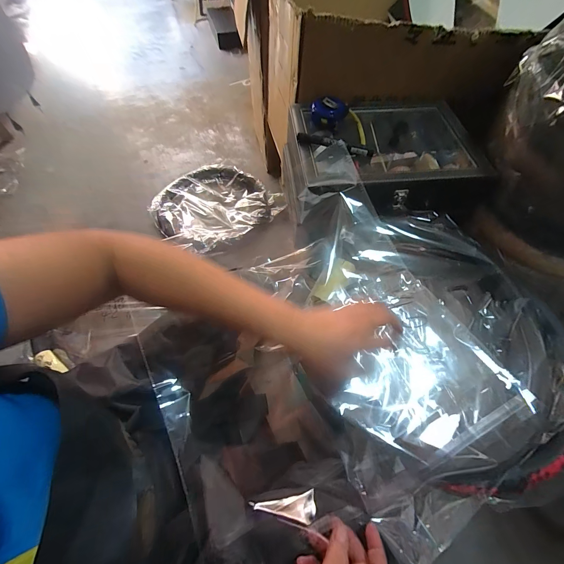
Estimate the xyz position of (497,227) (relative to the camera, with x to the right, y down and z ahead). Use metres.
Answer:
(0.401, -0.101, 0.534)

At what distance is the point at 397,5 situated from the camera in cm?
79.1

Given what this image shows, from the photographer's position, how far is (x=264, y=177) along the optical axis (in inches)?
50.79

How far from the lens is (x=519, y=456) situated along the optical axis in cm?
35.6

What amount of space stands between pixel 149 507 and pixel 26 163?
4.913 ft

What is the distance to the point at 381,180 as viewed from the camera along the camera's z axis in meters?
0.489

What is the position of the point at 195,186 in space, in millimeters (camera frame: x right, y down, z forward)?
(-347, -386, 1156)

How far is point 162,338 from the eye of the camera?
0.428 metres

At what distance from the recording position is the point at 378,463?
34.7 centimetres

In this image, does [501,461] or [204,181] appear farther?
[204,181]

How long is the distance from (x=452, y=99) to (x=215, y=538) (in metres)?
0.870

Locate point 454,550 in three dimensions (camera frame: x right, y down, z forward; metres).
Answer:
(0.389, 0.604, 0.645)

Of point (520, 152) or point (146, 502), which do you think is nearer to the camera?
point (146, 502)

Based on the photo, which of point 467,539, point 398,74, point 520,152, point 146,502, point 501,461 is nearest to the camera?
point 146,502

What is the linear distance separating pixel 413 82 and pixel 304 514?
0.755 m

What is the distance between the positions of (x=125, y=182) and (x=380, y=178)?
1172 mm

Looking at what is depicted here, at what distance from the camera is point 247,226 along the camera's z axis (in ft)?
3.412

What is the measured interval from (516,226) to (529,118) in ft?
0.571

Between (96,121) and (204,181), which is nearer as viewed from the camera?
(204,181)

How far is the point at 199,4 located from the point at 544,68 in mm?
2435

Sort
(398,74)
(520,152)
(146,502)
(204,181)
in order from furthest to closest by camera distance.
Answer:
(204,181), (398,74), (520,152), (146,502)

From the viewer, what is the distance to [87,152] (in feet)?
4.363

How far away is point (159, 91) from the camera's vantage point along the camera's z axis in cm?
152.4
